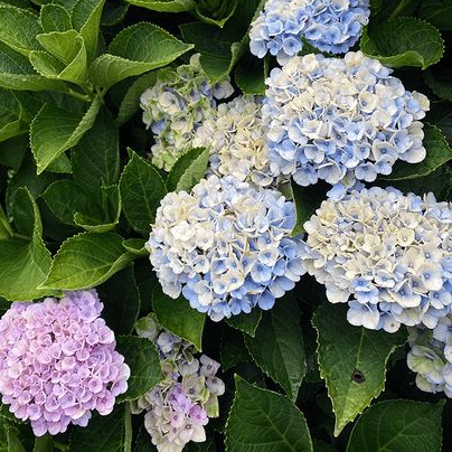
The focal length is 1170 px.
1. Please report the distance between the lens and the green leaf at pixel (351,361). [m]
about 1.19 m
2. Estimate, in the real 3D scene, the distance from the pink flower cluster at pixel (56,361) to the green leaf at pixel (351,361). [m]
about 0.31 m
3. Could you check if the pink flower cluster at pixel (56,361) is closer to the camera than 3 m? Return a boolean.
true
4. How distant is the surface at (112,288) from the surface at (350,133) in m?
about 0.35 m
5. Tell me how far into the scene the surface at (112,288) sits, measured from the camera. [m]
about 1.36 m
